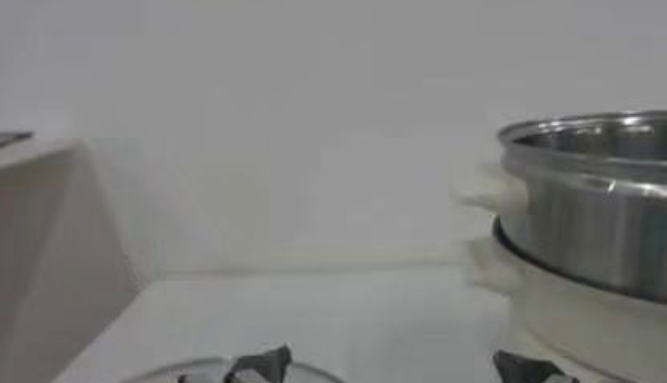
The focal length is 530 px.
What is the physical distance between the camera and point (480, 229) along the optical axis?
705 millimetres

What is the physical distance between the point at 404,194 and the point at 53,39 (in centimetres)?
47.6

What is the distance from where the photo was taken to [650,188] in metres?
0.258

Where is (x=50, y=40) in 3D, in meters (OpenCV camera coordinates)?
(-0.345, -0.183, 0.685)

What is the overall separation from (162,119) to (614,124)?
1.735 ft

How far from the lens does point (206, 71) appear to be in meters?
0.682

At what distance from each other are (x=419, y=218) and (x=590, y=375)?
404 millimetres

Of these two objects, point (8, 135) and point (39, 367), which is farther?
point (39, 367)

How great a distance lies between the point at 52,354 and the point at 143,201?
0.968 feet

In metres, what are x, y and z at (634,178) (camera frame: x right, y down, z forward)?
(0.156, -0.007, 0.262)

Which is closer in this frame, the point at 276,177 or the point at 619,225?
the point at 619,225

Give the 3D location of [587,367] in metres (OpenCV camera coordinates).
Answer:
(0.162, 0.112, 0.316)

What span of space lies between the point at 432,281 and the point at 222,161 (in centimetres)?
31.5

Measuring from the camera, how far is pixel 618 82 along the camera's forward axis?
0.645 meters

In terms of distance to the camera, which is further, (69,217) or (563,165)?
(69,217)

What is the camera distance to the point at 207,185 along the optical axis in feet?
2.355

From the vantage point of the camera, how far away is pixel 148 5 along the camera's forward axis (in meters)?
0.668

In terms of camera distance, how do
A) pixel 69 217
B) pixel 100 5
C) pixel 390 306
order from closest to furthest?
pixel 390 306, pixel 100 5, pixel 69 217

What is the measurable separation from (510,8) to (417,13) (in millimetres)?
113

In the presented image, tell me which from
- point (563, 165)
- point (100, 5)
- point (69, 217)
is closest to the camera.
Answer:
point (563, 165)

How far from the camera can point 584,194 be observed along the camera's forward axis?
0.285m

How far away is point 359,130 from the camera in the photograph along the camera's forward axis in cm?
68.6

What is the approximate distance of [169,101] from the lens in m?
0.694
